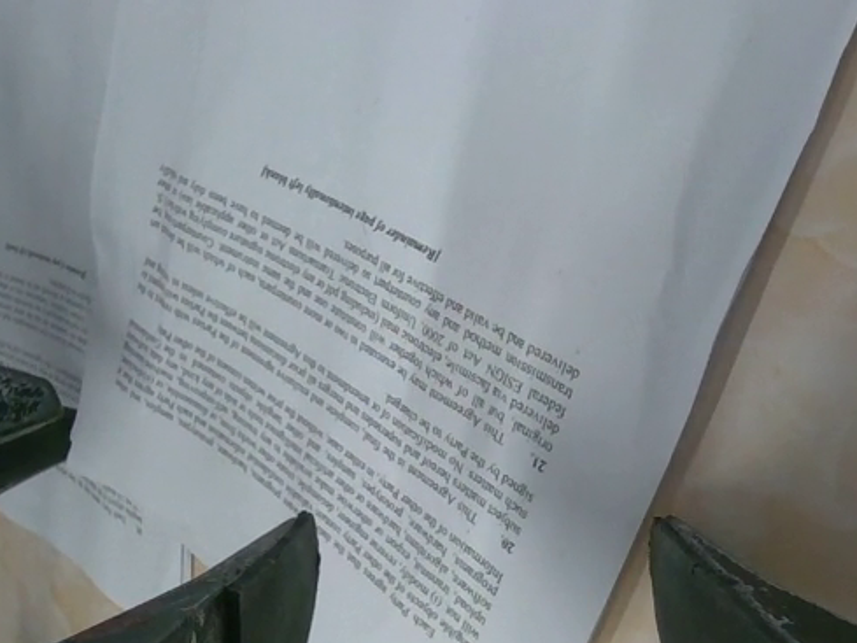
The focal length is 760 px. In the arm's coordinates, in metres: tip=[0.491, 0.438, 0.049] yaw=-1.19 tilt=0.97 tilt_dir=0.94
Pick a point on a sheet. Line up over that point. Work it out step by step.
Sheet: pixel (433, 197)
Going straight down, the gripper lands at: (547, 511)
Offset right in the picture ≈ -0.029 m
Offset up in the picture ≈ 0.070 m
Picture right, in the arm's axes = (cos(yaw), sin(yaw)) = (cos(-1.19), sin(-1.19)) = (0.372, -0.928)
Picture up, in the arm's axes = (-sin(yaw), cos(yaw)) = (0.928, 0.372)
Move = offset right × picture right + offset up × picture up = -0.029 × (0.372, -0.928) + 0.070 × (0.928, 0.372) = (0.054, 0.053) m
Target = tip + move = (0.491, 0.438) + (0.054, 0.053) = (0.545, 0.491) m
Distance to move = √(0.054² + 0.053²) = 0.076 m
Lined up before the move (within 0.02 m)? 0.076 ≥ 0.02, so no
